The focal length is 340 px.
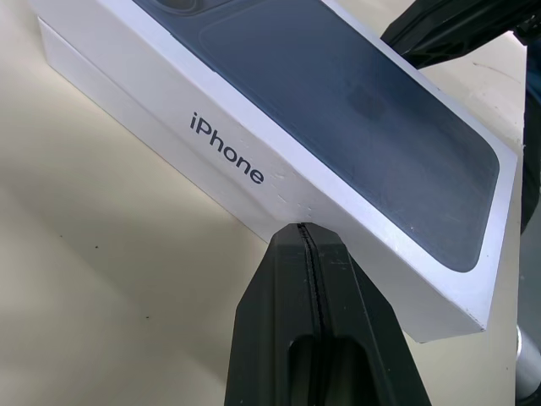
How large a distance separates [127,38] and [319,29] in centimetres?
7.2

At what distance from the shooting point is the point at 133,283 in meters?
0.101

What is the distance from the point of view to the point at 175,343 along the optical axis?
0.098 metres

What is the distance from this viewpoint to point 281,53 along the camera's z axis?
10.7 cm

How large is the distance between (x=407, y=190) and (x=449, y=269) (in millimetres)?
25

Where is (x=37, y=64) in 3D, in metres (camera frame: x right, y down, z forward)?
(-0.086, -0.052, 0.122)

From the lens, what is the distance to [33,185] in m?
0.103

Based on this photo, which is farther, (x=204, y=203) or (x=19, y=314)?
(x=204, y=203)

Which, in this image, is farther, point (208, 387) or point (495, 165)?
point (495, 165)

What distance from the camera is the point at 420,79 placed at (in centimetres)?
13.6

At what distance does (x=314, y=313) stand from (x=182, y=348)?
2.18 inches

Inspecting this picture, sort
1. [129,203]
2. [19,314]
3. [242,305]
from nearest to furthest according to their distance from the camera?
[242,305], [19,314], [129,203]

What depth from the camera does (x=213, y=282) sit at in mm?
111

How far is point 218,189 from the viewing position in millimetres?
117

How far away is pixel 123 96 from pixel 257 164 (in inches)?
2.07

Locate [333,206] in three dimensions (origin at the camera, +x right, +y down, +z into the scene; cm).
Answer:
(1.6, 0.1, 8.8)

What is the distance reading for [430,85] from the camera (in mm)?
137

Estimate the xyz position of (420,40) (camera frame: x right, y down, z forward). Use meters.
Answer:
(0.069, -0.076, 0.152)

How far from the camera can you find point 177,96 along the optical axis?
0.306ft

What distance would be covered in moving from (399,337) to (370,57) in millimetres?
109

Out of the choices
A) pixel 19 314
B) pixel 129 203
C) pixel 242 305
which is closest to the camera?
pixel 242 305

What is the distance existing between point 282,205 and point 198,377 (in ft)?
0.184

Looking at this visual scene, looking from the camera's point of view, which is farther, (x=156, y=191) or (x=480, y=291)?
(x=156, y=191)
